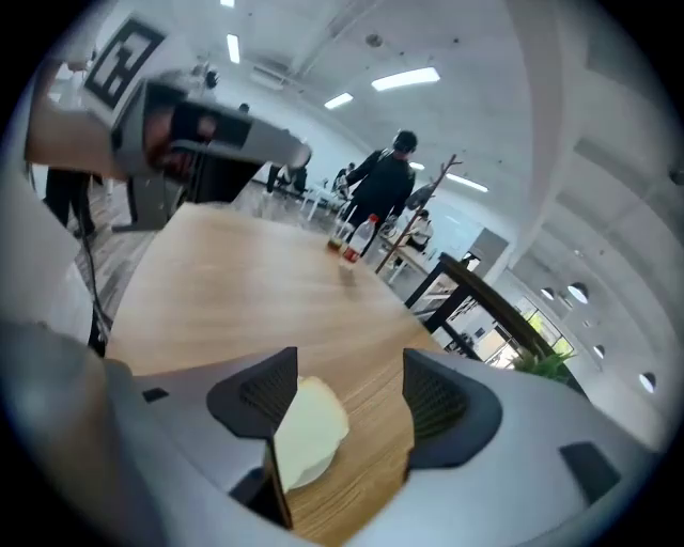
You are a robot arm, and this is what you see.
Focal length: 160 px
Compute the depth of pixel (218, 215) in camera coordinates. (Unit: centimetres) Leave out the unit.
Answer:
49.0
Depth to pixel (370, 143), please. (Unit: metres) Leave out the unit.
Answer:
4.960
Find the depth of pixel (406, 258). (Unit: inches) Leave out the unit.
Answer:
65.6
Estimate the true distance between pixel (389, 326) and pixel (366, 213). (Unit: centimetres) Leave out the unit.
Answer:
138.1
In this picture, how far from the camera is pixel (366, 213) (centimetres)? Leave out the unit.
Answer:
161.9
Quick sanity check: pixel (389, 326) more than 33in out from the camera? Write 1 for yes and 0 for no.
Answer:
0
